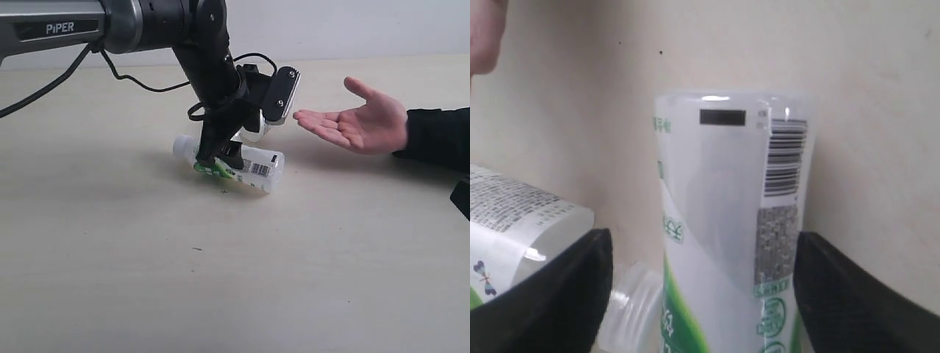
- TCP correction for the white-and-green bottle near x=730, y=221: right 7 mm, then up 10 mm
